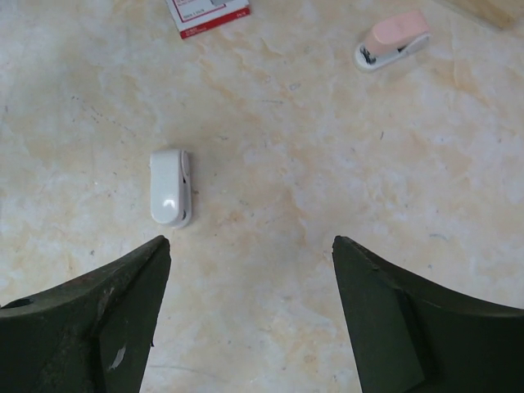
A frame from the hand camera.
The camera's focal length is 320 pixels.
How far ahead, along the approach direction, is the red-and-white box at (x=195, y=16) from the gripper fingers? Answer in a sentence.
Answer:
Along where the gripper points, the separation between its tips and the red-and-white box at (x=195, y=16) is 22.7 cm.
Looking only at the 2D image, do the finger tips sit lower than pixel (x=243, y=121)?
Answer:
Yes.
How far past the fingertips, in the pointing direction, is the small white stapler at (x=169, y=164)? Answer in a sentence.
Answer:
Along the gripper's pointing direction, the small white stapler at (x=169, y=164) lies ahead of the fingertips by 10.1 cm.
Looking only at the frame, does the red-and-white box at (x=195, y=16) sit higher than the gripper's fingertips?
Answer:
Yes.
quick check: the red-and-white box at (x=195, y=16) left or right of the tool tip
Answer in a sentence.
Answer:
Relative to the end effector, the red-and-white box at (x=195, y=16) falls on the left.
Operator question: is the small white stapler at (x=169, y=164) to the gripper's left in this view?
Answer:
Yes
